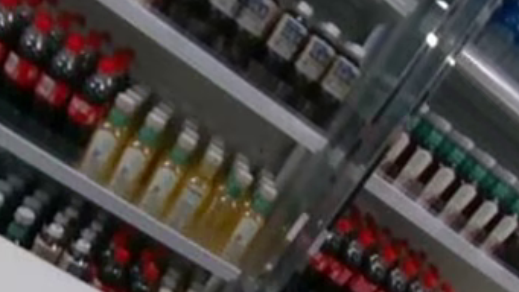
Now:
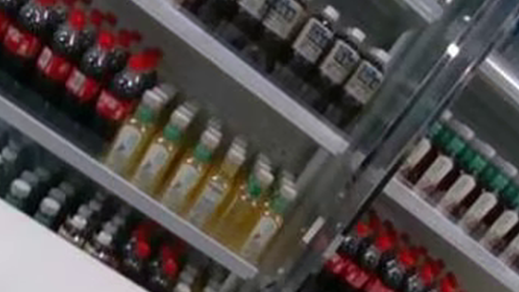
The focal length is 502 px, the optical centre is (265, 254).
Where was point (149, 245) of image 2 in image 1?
[129, 251]
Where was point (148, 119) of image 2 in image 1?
[122, 122]
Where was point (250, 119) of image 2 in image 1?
[226, 118]
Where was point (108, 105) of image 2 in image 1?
[80, 110]
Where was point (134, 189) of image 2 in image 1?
[111, 195]
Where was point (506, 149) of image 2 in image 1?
[483, 141]
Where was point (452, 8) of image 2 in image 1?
[425, 1]
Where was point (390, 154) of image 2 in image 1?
[370, 149]
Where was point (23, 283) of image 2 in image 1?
out of view
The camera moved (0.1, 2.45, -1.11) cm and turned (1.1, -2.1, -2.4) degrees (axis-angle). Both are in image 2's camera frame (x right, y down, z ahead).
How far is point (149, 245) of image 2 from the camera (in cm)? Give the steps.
In image 1: (129, 251)
Lens distortion: small
With the camera's turn undone = (129, 251) rotated by (-1.1, 2.1, 2.4) degrees = (149, 255)
Shift in y = 255 - 245 = 10 px
Pixels from centre = 255 - 254 = 1 px
Depth = (focal length * move down - pixels from centre * move ahead) / shift = (502 * 2.45 - 1 * (-1.11)) / 10 = (1229.9 - (-1.11)) / 10 = 1231.01 / 10 = 123.1 cm
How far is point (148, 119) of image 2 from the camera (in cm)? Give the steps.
In image 1: (122, 122)
Lens distortion: small
With the camera's turn undone = (122, 122) rotated by (-1.1, 2.1, 2.4) degrees = (148, 128)
Shift in y = 128 - 119 = 9 px, too small to triangulate
Estimated depth ~ 107.8 cm
